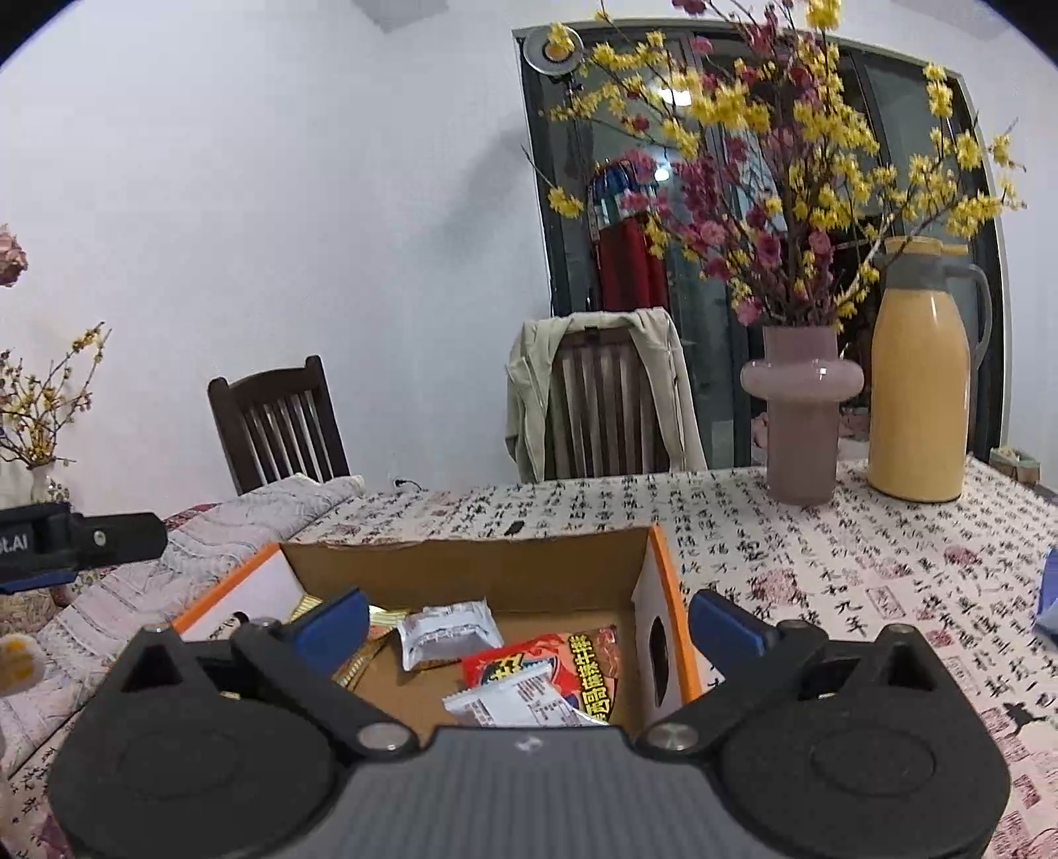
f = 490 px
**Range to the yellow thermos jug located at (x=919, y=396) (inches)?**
16.8in

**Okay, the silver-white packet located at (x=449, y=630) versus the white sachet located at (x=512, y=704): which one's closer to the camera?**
the white sachet

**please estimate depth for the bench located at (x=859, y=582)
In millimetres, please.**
339mm

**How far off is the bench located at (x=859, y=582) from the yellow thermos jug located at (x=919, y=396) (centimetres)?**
26.1cm

